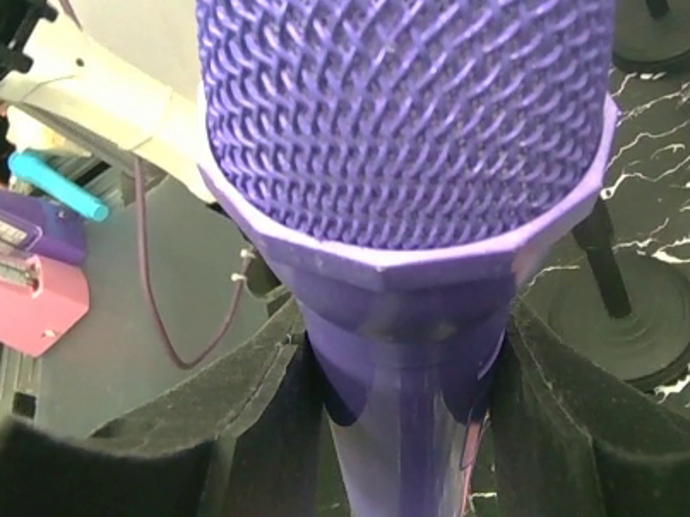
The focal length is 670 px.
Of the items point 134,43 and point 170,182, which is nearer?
point 134,43

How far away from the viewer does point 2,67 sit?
480mm

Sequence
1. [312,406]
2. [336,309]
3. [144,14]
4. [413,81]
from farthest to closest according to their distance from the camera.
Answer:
[144,14], [312,406], [336,309], [413,81]

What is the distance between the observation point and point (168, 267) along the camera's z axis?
2.839 feet

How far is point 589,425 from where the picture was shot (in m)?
0.072

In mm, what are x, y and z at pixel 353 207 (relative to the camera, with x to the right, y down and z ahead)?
(1, -5, 70)

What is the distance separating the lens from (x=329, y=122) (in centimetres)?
6.5

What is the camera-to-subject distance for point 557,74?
63 millimetres

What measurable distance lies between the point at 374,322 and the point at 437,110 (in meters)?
0.030

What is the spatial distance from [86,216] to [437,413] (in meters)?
1.003

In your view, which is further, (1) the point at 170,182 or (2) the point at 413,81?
(1) the point at 170,182

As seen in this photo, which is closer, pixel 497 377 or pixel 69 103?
pixel 497 377

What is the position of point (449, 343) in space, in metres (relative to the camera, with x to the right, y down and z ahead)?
(0.014, 0.011, 0.089)

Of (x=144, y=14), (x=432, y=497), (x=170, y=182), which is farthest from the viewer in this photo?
(x=170, y=182)

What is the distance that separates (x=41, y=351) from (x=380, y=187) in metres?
0.967

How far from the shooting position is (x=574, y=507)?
0.063 metres

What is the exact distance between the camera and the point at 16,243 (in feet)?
3.109

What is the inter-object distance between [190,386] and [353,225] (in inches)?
1.43

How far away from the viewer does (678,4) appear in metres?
0.556

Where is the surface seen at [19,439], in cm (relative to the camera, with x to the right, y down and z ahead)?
(-1.6, 0.9, 3.6)

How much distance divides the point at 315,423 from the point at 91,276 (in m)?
0.920

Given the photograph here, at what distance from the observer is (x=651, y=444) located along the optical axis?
6.4cm

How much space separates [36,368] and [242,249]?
358mm
